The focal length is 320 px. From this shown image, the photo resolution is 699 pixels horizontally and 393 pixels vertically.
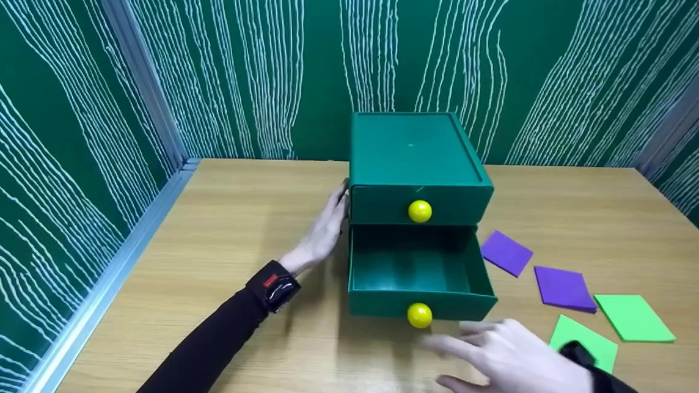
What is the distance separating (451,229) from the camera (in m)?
0.551

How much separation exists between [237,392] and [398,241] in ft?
1.050

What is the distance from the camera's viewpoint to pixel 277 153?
0.871 metres

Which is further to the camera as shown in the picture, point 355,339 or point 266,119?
point 266,119

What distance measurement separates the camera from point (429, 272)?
0.493 m

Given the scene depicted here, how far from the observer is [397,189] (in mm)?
433

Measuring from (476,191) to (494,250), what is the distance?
0.235 m

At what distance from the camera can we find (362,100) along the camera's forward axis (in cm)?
75.1

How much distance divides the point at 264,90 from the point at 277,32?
136mm

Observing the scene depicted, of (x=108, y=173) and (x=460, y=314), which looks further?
(x=108, y=173)

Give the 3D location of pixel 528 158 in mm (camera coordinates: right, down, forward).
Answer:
(461, -99, 859)

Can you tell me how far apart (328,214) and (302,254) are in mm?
73

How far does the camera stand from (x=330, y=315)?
1.701 ft

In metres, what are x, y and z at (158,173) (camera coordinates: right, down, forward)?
(-0.506, -0.062, 0.831)

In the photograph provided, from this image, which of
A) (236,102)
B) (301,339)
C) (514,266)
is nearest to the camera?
(301,339)

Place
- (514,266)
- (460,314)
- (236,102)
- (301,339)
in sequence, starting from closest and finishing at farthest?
(460,314) < (301,339) < (514,266) < (236,102)

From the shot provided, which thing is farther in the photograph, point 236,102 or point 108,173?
point 236,102

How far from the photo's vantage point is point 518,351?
0.324 meters

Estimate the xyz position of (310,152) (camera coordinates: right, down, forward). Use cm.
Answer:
(-10.6, -11.8, 86.4)

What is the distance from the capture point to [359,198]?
435mm

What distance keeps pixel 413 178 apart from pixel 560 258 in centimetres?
38.7

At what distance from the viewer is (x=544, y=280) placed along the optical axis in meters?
0.577

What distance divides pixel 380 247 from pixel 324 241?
0.371 ft
